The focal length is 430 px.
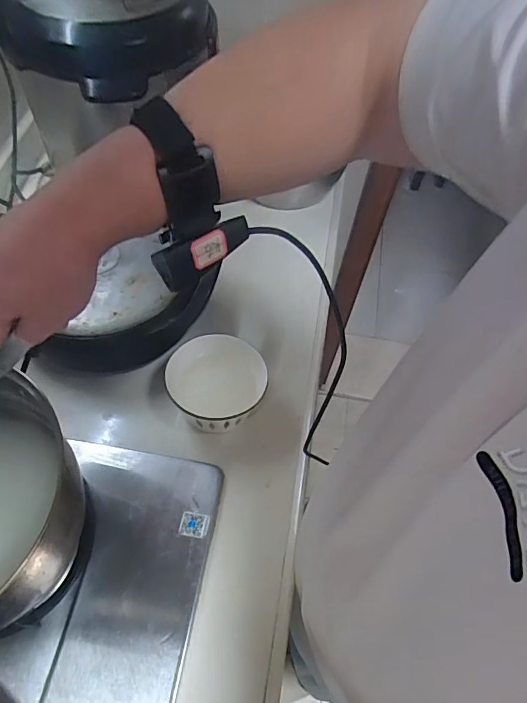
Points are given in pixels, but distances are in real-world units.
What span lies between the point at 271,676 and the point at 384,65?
51.3 centimetres

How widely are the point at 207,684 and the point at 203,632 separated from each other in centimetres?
5.0

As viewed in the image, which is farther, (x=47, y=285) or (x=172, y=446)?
(x=172, y=446)

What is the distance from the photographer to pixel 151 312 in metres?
0.55

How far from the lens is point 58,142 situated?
0.71 metres

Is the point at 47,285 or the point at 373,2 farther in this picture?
the point at 373,2

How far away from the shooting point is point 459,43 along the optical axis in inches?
10.98

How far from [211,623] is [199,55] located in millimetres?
703

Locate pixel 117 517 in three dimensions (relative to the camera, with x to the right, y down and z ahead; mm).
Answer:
(-177, 202, 469)

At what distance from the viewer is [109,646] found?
1.252 ft

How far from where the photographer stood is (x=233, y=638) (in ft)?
1.33

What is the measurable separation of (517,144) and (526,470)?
16.5cm

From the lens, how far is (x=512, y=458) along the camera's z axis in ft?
0.71

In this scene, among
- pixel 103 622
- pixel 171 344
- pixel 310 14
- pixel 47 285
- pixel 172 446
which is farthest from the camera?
pixel 171 344

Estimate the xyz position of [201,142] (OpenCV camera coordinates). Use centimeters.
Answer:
(-4.0, -11.5, 29.4)

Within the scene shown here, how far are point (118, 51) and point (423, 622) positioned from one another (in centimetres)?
65.3

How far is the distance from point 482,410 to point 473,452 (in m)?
0.02

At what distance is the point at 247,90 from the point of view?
296 millimetres

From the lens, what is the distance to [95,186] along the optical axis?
27.8 cm

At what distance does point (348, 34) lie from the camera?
0.31m

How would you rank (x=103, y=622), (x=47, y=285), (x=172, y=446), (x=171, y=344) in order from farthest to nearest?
1. (x=171, y=344)
2. (x=172, y=446)
3. (x=103, y=622)
4. (x=47, y=285)

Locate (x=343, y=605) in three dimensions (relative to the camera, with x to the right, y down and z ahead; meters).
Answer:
(0.063, 0.203, 0.308)

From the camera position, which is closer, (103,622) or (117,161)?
(117,161)
